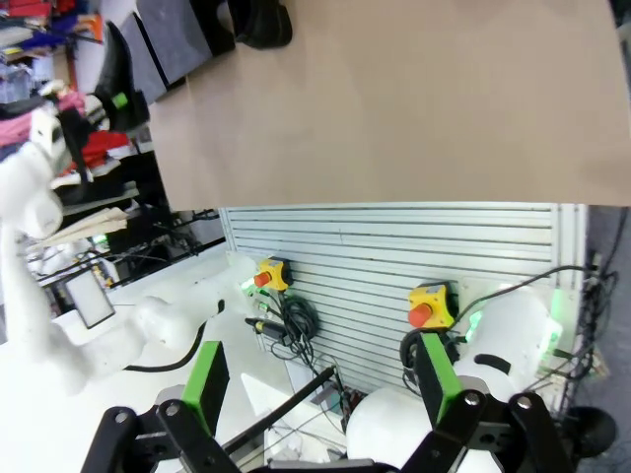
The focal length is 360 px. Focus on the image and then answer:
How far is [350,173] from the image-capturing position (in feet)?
1.937

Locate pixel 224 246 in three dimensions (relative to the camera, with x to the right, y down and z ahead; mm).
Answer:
(-382, 15, 1469)

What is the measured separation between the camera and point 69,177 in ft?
5.440

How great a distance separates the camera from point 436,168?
48.2 cm

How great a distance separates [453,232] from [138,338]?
839 mm

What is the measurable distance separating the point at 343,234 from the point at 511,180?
0.471 metres

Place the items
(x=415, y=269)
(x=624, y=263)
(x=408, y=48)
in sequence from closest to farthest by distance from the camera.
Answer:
(x=408, y=48), (x=415, y=269), (x=624, y=263)

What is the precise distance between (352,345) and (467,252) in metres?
0.466

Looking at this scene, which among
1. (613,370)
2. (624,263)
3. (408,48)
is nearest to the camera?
(408,48)

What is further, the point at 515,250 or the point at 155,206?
the point at 155,206

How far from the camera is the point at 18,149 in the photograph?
143.3 cm

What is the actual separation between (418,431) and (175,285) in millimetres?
1143

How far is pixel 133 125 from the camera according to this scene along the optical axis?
67.2 centimetres

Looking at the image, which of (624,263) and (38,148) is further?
(624,263)

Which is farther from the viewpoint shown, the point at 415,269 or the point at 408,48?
the point at 415,269

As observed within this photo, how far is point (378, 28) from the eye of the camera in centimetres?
45.1

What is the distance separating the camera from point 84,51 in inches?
154.12

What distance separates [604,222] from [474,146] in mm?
983

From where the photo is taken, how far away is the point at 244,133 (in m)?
0.740

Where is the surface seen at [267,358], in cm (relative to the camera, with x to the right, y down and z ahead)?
(-18.6, 44.7, 133.7)

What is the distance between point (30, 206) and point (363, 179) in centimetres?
57.9

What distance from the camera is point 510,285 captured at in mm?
591

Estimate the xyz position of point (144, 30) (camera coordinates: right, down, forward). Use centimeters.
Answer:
(-42.6, -53.0, 70.7)
